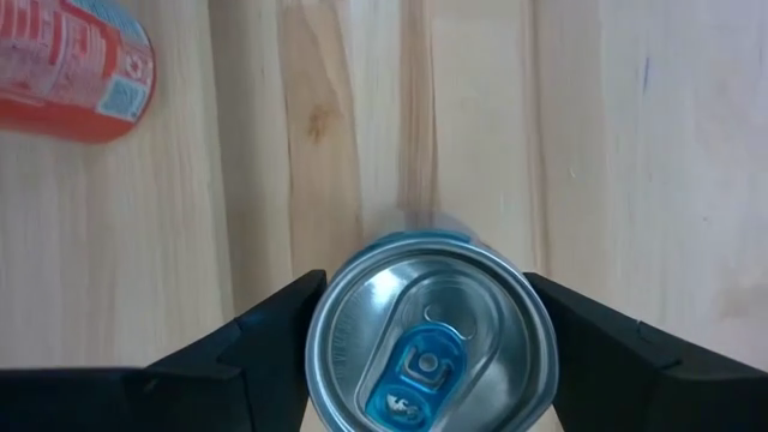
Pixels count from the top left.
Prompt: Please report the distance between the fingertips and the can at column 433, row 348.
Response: ~3.1 cm

